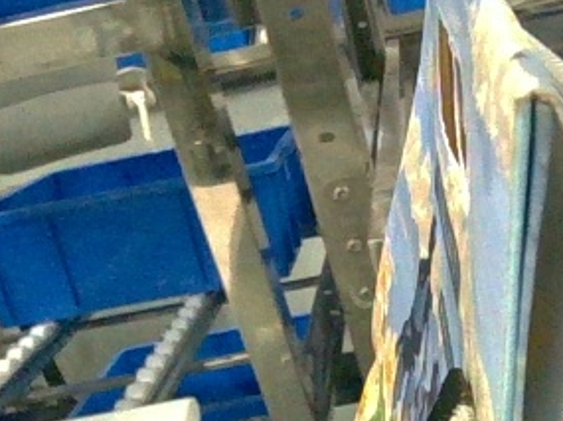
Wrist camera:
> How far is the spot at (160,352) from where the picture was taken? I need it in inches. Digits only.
38.9
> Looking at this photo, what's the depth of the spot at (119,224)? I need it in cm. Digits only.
111.4
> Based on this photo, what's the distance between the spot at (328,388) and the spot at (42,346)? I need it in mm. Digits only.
508
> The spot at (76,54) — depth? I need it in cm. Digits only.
57.7
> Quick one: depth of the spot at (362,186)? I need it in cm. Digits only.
63.5
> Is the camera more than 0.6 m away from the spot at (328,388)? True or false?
True.
